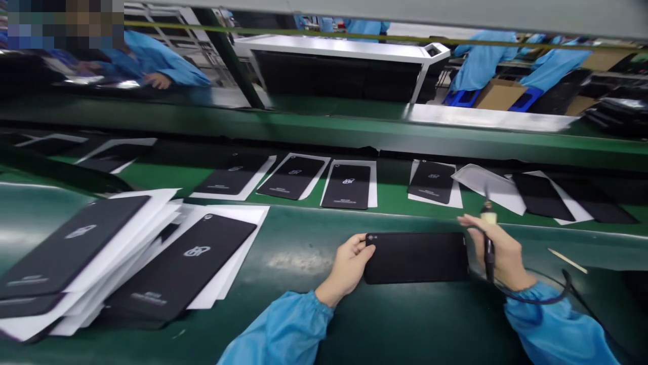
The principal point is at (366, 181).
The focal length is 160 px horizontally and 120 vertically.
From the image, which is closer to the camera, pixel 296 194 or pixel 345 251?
pixel 345 251

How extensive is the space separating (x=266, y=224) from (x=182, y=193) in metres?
0.289

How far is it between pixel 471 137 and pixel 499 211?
413 mm

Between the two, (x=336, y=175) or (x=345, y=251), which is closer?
(x=345, y=251)

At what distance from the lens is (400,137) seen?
0.638 metres

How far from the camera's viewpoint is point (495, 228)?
268 mm

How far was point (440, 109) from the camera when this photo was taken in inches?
78.14

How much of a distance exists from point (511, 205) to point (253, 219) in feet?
2.356

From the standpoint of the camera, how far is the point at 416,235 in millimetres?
348

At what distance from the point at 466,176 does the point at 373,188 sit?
33.3cm

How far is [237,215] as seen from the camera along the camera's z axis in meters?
0.394

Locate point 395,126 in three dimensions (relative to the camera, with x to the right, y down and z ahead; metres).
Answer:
(0.129, -0.322, 0.705)

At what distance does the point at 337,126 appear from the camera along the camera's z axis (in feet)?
2.188

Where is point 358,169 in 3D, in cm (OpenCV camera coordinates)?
(-2.5, -5.8, 54.0)

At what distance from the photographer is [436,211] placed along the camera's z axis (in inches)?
17.26

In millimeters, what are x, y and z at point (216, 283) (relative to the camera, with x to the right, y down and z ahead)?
(-284, 253, 304)

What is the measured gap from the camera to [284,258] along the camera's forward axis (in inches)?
13.54

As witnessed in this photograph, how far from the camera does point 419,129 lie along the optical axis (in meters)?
0.703

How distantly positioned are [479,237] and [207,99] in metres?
1.589

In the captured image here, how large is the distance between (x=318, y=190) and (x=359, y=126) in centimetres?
41.1
